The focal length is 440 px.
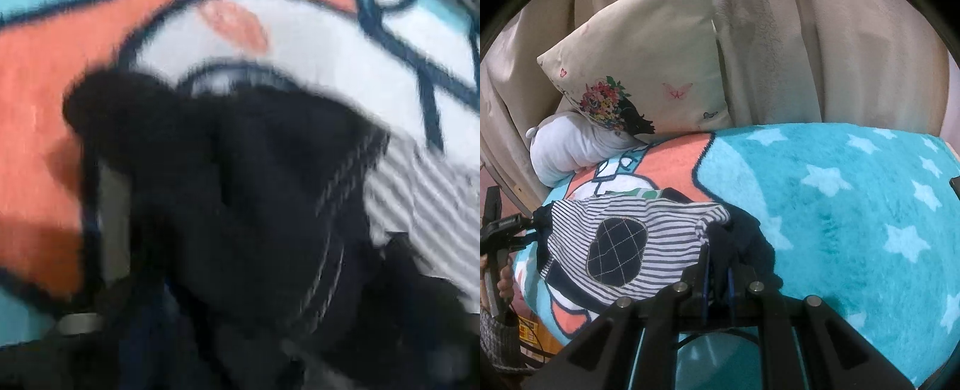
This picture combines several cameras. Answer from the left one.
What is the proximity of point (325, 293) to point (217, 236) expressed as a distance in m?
0.03

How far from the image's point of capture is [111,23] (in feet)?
0.53

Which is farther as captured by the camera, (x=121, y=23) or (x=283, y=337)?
(x=121, y=23)

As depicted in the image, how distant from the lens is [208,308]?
0.369ft

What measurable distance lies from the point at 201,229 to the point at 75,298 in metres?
0.05

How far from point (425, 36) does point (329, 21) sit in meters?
0.07

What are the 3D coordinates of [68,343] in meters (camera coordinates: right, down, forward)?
(-0.032, 0.029, 0.075)

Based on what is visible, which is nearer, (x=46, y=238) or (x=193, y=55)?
(x=46, y=238)

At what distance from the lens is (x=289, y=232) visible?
4.38 inches

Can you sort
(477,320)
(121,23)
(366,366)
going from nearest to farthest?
(477,320), (366,366), (121,23)

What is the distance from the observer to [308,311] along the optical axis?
0.11 m

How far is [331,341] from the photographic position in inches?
4.40

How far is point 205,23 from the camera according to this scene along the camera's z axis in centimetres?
18.0

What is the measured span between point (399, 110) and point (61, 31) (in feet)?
0.53

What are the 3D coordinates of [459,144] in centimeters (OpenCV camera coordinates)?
(11.8, -2.5, 21.3)

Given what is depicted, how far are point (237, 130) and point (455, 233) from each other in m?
0.10

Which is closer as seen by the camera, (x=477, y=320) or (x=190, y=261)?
(x=477, y=320)

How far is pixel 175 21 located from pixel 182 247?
10.8 centimetres

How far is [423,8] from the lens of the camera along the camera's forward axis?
0.780ft

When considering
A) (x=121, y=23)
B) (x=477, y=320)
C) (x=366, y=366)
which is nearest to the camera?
(x=477, y=320)

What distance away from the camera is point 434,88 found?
8.64 inches

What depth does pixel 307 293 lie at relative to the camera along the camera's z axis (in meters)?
0.11

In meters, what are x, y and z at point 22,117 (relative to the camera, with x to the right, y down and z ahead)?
(-0.075, -0.024, 0.135)
